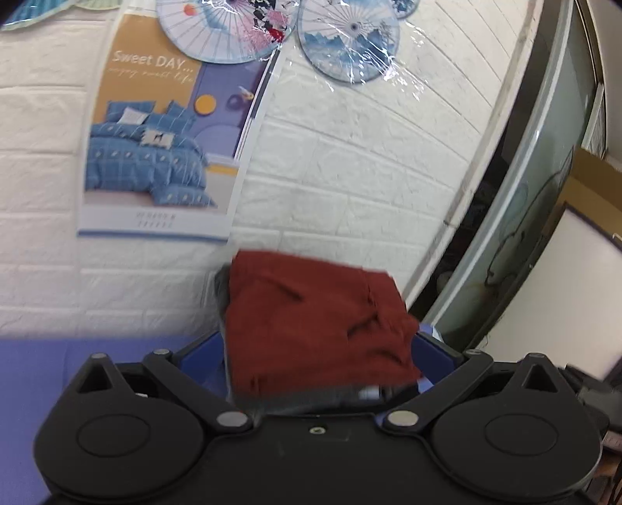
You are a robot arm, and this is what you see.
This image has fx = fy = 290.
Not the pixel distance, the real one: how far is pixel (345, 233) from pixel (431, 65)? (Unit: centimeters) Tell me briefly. They're about 33.4 centimetres apart.
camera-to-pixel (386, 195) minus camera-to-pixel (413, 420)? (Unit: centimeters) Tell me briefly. by 43.7 centimetres
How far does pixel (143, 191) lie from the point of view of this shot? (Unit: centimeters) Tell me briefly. Roughly 28.9 centimetres from the viewpoint.
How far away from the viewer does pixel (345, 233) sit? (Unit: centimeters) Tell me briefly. Roughly 50.0 centimetres from the viewpoint.
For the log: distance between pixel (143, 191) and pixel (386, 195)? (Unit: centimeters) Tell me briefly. They're about 38.8 centimetres apart.
